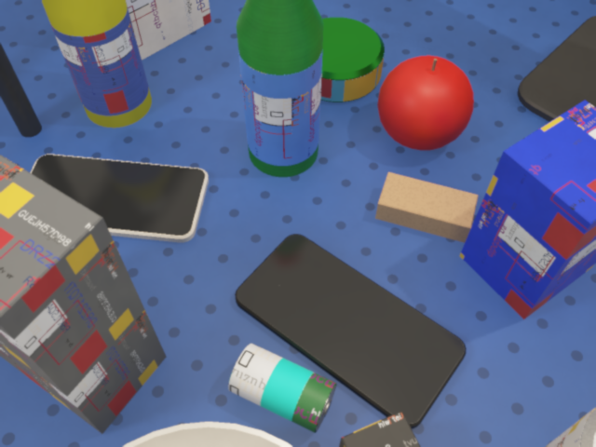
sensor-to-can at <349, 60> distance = 536 millimeters.
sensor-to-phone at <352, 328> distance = 420 millimeters.
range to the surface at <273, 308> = 428 millimeters.
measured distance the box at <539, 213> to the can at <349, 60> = 242 millimeters.
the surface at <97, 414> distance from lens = 367 millimeters.
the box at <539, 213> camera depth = 364 millimeters.
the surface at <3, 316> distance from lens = 252 millimeters.
